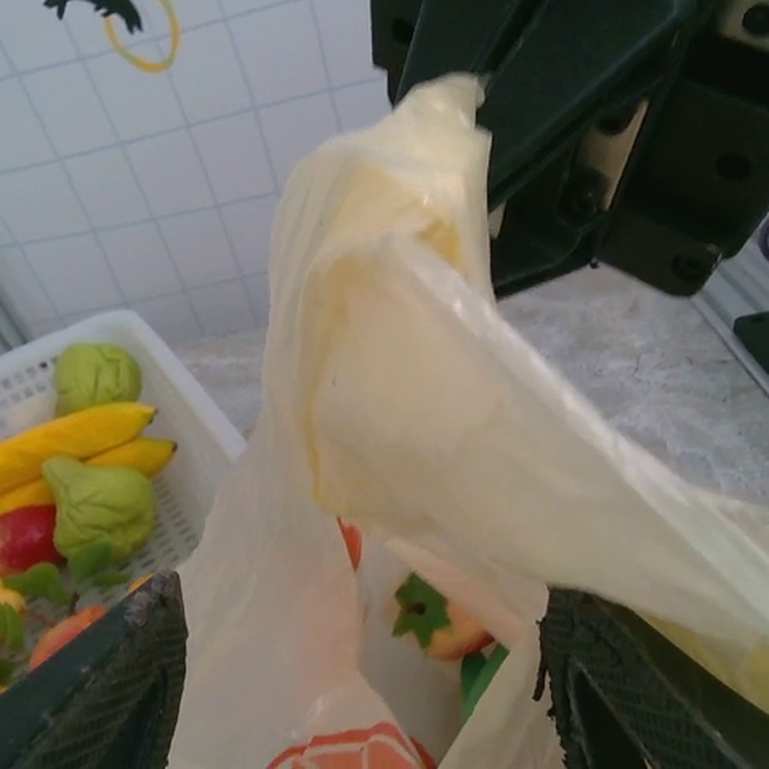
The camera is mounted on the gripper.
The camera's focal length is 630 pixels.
Input: Relative to the gripper, which way, right or left in the camera view, is the banana at <8, 465>'s sideways misalignment?
Output: left
Input: Suppose someone nudged the banana at <8, 465> farther from the gripper. In the camera's view, would it shift left or right?
Output: left
